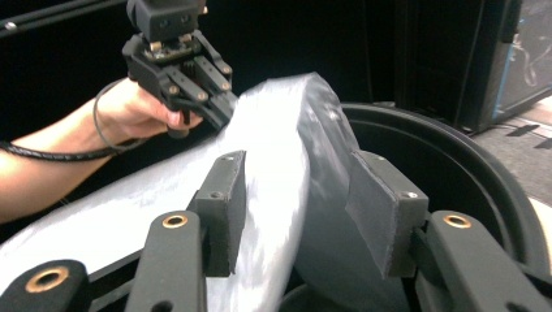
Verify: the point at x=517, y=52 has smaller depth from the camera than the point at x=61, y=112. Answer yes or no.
no
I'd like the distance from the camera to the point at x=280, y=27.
approx. 122.8cm
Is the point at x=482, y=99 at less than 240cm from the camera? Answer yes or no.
yes
